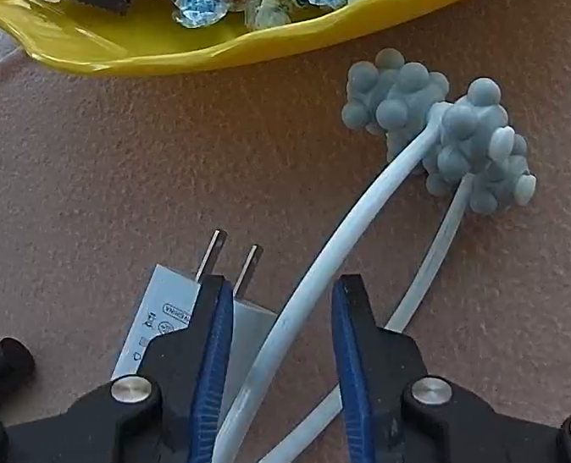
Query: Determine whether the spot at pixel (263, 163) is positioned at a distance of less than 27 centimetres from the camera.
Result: Yes.
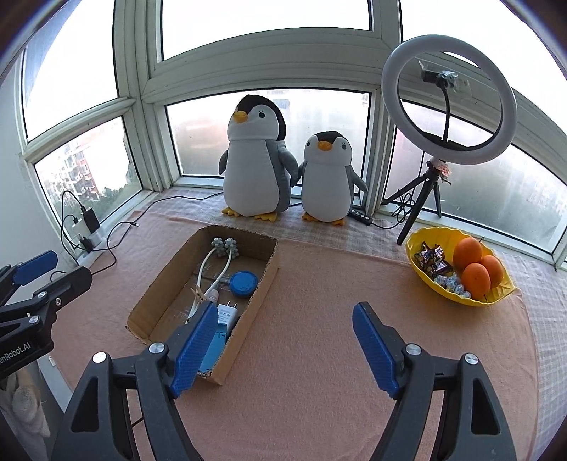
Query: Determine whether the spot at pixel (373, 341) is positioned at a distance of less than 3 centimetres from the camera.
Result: No.
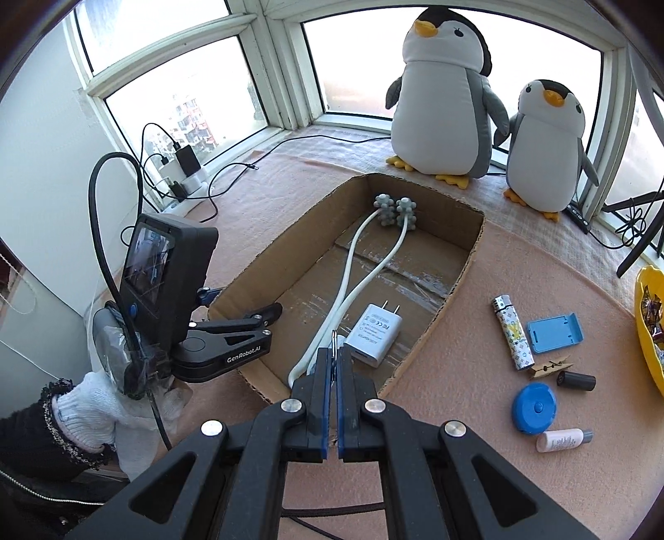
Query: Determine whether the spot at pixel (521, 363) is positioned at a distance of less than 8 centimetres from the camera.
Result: No.
